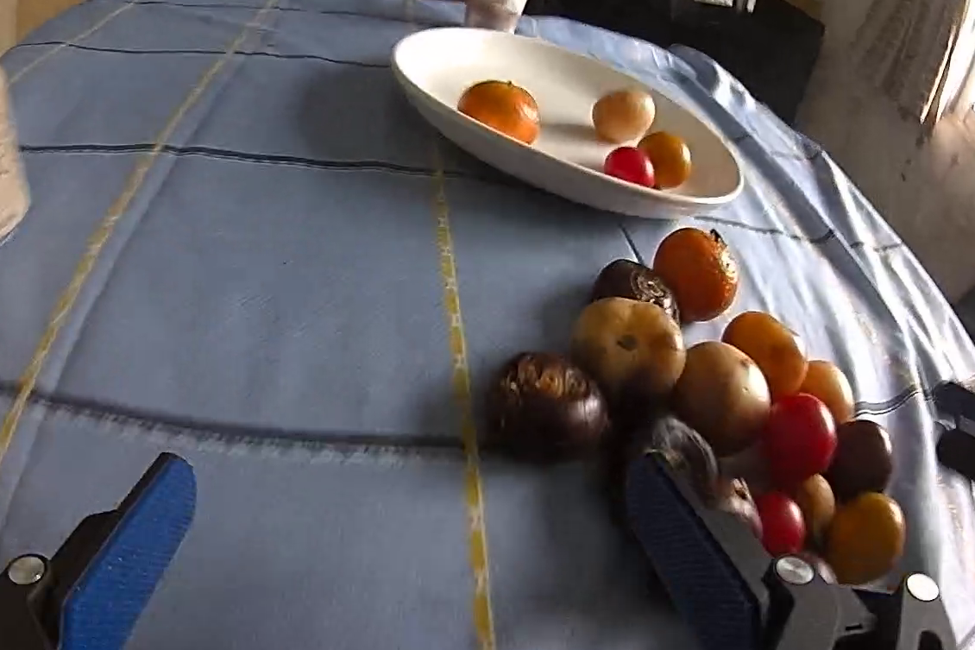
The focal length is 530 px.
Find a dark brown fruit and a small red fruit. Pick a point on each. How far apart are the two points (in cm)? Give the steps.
Dark brown fruit: at (544, 411), depth ≈ 16.4 cm
Small red fruit: at (631, 165), depth ≈ 27.5 cm
Offset across the image ≈ 14.1 cm
Depth offset = 27.5 − 16.4 = 11.1 cm
Straight-line distance = √(offset across the image² + depth offset²) = √(14.1² + 11.1²) = 17.9 cm
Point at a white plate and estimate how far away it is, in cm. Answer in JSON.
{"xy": [443, 59], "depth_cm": 37.1}
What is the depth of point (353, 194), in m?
0.260
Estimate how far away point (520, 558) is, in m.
0.145
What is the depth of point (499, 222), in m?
0.264
